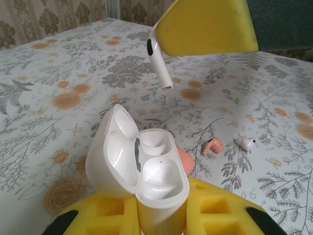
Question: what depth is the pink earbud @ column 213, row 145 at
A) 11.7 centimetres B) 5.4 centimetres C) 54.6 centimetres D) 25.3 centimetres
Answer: D) 25.3 centimetres

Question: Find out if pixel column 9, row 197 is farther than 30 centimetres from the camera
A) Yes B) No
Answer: B) No

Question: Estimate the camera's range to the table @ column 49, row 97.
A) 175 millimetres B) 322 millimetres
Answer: B) 322 millimetres

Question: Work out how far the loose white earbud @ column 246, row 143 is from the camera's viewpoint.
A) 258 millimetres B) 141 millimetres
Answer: A) 258 millimetres

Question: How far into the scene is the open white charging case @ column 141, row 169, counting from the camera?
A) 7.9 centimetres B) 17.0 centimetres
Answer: A) 7.9 centimetres

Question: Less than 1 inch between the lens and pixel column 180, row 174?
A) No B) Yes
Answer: A) No

